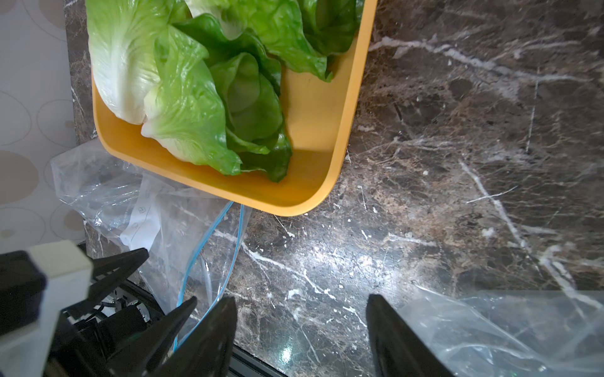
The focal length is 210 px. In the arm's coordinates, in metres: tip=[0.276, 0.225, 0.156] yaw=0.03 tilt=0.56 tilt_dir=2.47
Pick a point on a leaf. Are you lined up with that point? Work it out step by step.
Leaf: pixel (185, 122)
Going straight down, the gripper lands at: (360, 222)
Gap right in the picture ~ -0.130 m
Gap up in the picture ~ 0.091 m
Picture right, in the arm's axes = (cos(yaw), sin(yaw)) = (cos(0.03), sin(0.03)) = (1.000, 0.030)
Picture up, in the arm's axes = (-sin(yaw), cos(yaw)) = (-0.030, 1.000)
Move = gap right * picture right + gap up * picture up = -0.130 * (1.000, 0.030) + 0.091 * (-0.030, 1.000) = (-0.133, 0.087) m
Goal = tip + move = (0.276, 0.225) + (-0.133, 0.087) = (0.143, 0.312) m
Length of the move = sqrt((-0.133)**2 + 0.087**2) = 0.159 m
Lined up (within 0.02 m)? 0.159 >= 0.02, so no
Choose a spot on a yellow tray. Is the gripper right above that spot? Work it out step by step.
Yellow tray: pixel (319, 105)
Going straight down, the gripper lands at: (360, 222)
Gap right in the picture ~ -0.046 m
Gap up in the picture ~ 0.116 m
Picture right, in the arm's axes = (cos(yaw), sin(yaw)) = (cos(0.03), sin(0.03)) = (1.000, 0.030)
Picture up, in the arm's axes = (-sin(yaw), cos(yaw)) = (-0.030, 1.000)
Move = gap right * picture right + gap up * picture up = -0.046 * (1.000, 0.030) + 0.116 * (-0.030, 1.000) = (-0.049, 0.115) m
Goal = tip + move = (0.276, 0.225) + (-0.049, 0.115) = (0.227, 0.340) m
Length of the move = sqrt((-0.049)**2 + 0.115**2) = 0.125 m
Lined up (within 0.02 m)? 0.125 >= 0.02, so no
